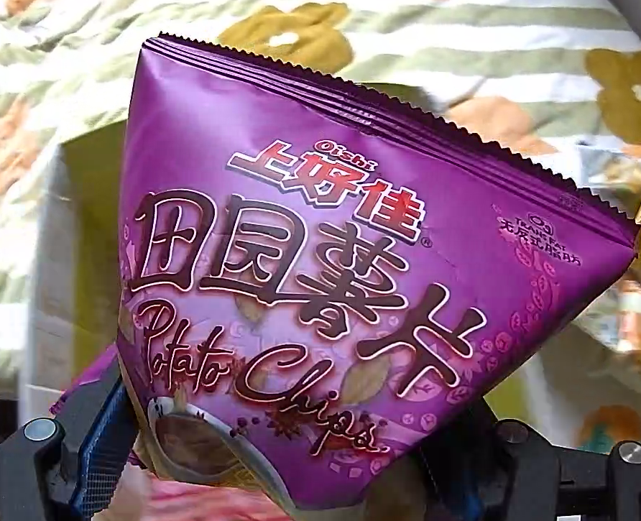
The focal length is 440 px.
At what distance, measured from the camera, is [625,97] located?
2.176 ft

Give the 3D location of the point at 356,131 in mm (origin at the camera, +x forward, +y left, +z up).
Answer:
(88, -8, 26)

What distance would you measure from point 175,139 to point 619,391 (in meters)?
0.394

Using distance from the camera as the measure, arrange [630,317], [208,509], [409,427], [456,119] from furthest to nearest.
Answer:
1. [456,119]
2. [630,317]
3. [208,509]
4. [409,427]

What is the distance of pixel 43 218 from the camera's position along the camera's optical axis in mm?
224

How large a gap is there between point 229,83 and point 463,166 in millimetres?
55

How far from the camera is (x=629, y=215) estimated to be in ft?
1.004

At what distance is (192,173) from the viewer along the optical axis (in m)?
0.085

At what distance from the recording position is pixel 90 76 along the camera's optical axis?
2.253 feet

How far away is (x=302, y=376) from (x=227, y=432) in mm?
16

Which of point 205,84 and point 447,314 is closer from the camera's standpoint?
point 447,314

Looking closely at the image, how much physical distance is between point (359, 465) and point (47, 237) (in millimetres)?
236

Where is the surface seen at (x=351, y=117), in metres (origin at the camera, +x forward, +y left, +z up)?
(0.089, -0.007, 0.030)

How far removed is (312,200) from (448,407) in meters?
0.043

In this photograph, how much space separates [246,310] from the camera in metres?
0.073

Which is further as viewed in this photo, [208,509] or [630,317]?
[630,317]

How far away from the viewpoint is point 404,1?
2.478ft

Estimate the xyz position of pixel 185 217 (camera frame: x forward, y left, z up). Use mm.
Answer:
(82, 26, 8)

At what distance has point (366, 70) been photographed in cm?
67.8

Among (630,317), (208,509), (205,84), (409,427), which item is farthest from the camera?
(630,317)

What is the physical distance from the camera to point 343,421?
0.217 ft

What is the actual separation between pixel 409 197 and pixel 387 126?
0.063ft

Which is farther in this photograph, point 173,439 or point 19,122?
point 19,122
